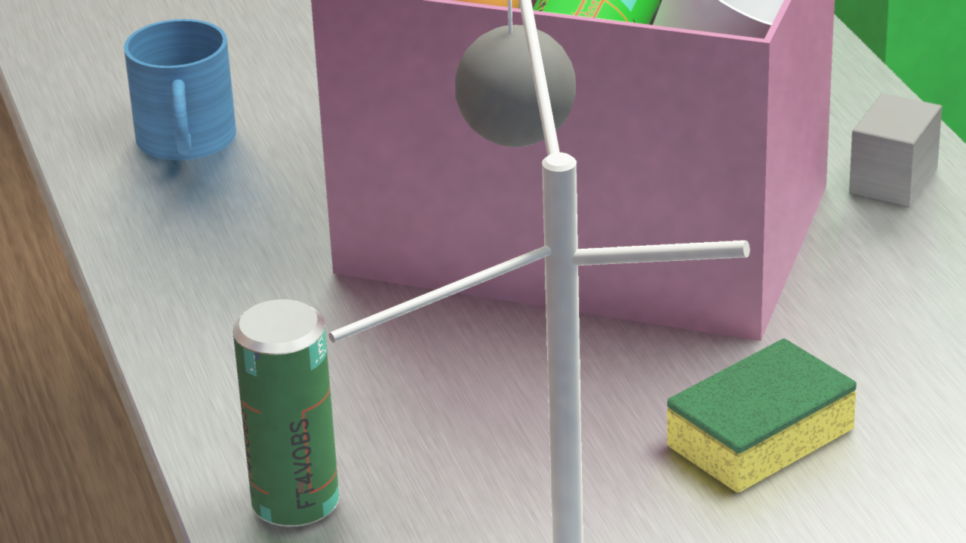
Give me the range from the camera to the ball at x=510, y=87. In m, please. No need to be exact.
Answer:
1.4 m
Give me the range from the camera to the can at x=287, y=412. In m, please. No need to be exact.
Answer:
1.5 m
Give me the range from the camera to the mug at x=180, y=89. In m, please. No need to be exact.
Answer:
1.9 m
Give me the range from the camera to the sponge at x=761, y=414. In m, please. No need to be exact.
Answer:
1.6 m
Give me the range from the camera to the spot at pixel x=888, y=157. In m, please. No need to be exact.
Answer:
1.8 m
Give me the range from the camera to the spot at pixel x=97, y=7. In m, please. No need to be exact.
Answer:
2.1 m
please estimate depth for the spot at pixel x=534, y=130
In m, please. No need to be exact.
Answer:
1.4 m
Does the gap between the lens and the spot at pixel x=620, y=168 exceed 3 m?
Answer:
No
